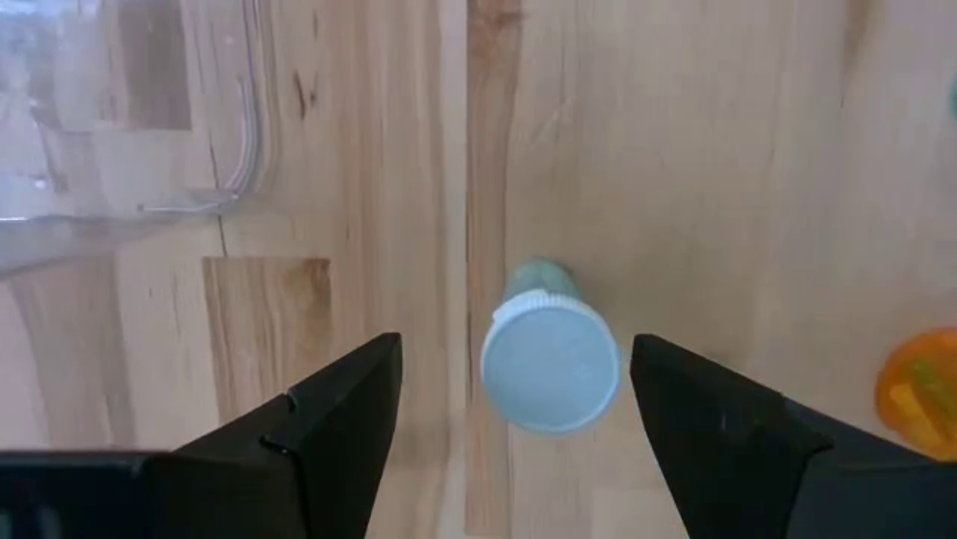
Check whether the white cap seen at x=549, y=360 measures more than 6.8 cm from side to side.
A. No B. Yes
A.
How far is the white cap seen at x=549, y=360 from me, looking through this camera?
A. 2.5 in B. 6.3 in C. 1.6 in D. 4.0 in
D.
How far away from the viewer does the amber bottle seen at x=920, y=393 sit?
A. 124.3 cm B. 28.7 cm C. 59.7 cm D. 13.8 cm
D.
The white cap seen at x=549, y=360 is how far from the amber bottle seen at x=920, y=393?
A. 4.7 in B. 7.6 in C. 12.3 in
A.
